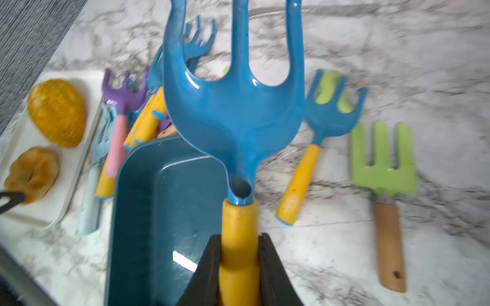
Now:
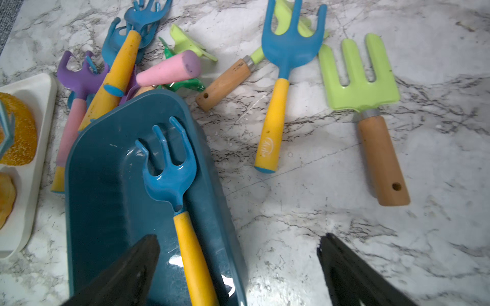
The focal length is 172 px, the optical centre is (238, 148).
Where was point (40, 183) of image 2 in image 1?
[81, 169]
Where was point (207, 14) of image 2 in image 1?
[257, 58]
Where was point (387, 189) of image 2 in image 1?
[388, 272]
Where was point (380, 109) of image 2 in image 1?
[397, 195]
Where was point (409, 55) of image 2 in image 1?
[433, 153]
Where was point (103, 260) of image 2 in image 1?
[131, 261]
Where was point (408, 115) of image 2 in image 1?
[421, 208]
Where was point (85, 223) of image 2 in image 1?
[124, 226]
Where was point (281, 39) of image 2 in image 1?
[321, 108]
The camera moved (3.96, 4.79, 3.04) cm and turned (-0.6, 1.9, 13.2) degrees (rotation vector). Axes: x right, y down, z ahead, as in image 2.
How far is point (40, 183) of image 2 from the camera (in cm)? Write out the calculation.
Match in image 1: (81, 169)
Lens distortion: small
Without the rotation = (81, 169) rotated by (0.6, -1.9, -13.2) degrees = (80, 205)
Disparity in x = 80 - 40 = 40 px
Pixels from centre = 80 - 238 = -158 px
Depth = (focal length × move right - pixels from centre × move ahead) / disparity = (172 × 3.96 - (-158) × 3.04) / 40 = (681.12 - (-480.32)) / 40 = 1161.44 / 40 = 29.0 cm
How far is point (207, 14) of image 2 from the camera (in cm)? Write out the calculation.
Match in image 1: (257, 58)
Lens distortion: small, but non-square pixels can throw off triangulation
Estimated depth ≈ 28.6 cm
